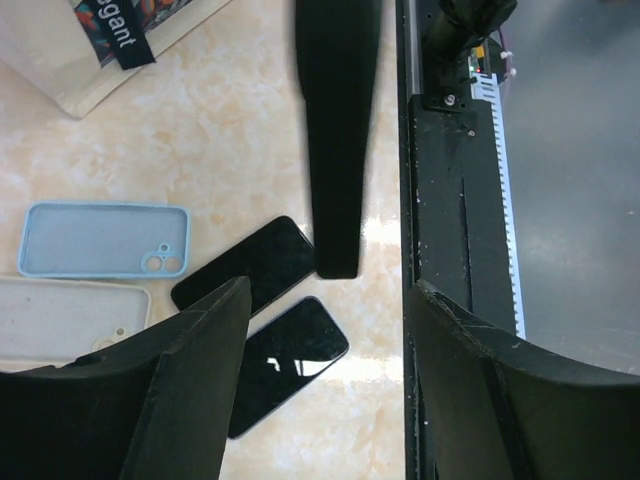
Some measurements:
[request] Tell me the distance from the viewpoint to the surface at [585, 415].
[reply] Approximately 0.048 meters.
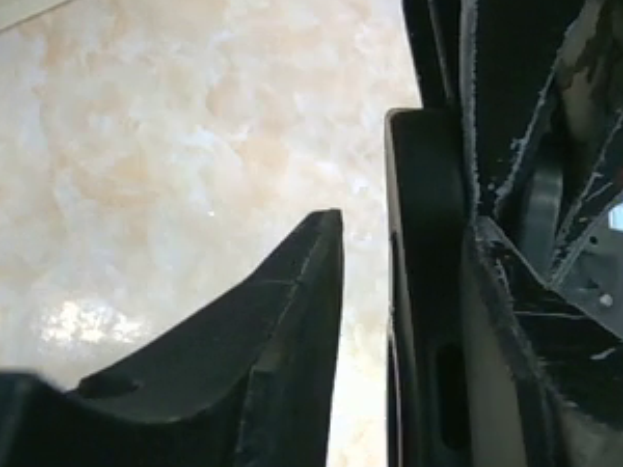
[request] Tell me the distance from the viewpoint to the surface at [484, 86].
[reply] Approximately 0.128 meters.
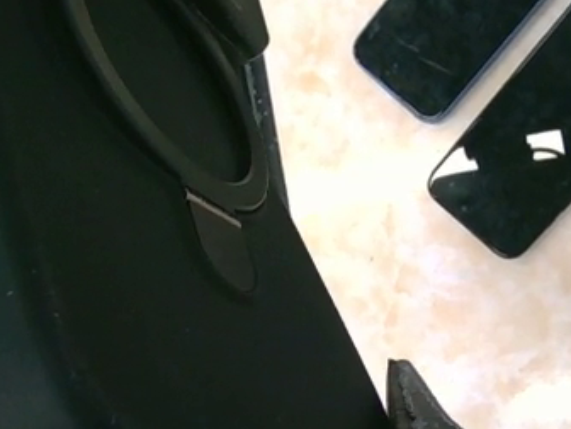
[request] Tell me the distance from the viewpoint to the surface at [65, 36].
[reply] Approximately 0.102 meters.
